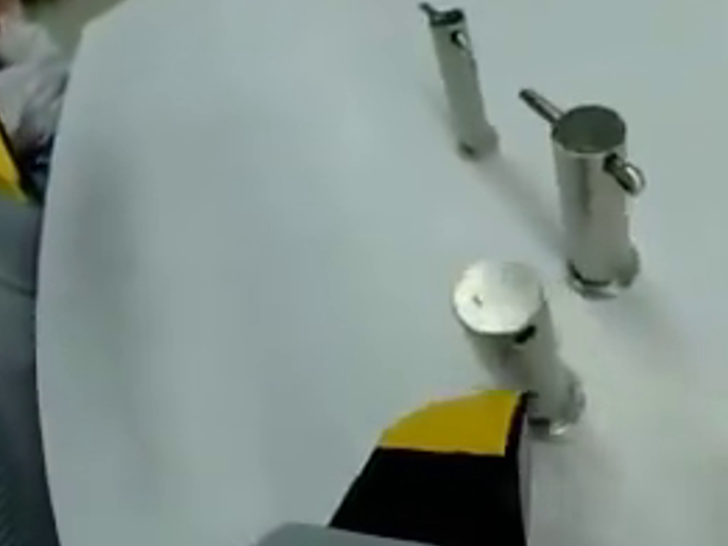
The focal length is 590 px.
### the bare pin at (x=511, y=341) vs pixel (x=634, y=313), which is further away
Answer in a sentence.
That would be pixel (x=634, y=313).

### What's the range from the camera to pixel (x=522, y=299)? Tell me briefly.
Looks like 11.7 centimeters.

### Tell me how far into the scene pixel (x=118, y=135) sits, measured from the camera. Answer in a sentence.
Its depth is about 34.7 centimeters.

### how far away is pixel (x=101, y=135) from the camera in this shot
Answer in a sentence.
It's 35.5 centimeters away.

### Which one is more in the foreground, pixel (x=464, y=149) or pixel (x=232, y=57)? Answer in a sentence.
Pretty sure it's pixel (x=464, y=149).

